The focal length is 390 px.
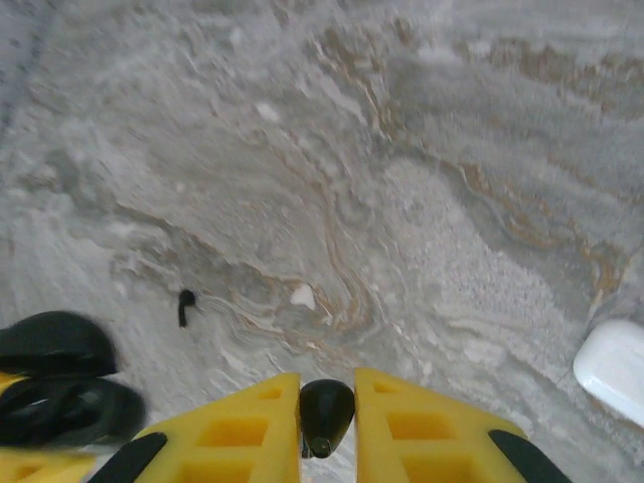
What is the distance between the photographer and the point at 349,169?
317 millimetres

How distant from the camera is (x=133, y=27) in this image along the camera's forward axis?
488 millimetres

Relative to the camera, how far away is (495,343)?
24.6cm

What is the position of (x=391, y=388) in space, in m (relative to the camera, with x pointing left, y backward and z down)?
(-0.014, -0.081, 0.031)

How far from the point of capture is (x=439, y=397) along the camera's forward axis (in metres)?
0.075

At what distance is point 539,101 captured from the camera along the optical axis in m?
0.271

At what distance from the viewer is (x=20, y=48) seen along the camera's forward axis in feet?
1.929

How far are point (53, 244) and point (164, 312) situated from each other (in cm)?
19.6

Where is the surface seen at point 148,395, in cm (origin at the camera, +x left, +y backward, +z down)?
(15.3, -34.1, 13.5)

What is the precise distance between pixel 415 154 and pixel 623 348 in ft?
0.582

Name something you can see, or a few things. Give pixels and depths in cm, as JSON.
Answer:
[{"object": "glossy white pebble-like case", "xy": [614, 370], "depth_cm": 20.3}, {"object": "small black earbud", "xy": [327, 411], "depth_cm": 9.0}]

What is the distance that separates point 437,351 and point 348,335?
0.205ft

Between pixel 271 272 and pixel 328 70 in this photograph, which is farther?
pixel 328 70

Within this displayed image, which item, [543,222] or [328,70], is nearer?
[543,222]

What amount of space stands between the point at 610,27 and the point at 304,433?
0.325 metres

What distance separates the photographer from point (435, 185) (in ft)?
0.938

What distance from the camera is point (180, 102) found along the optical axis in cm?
41.8

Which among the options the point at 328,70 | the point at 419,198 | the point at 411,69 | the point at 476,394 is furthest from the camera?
the point at 328,70
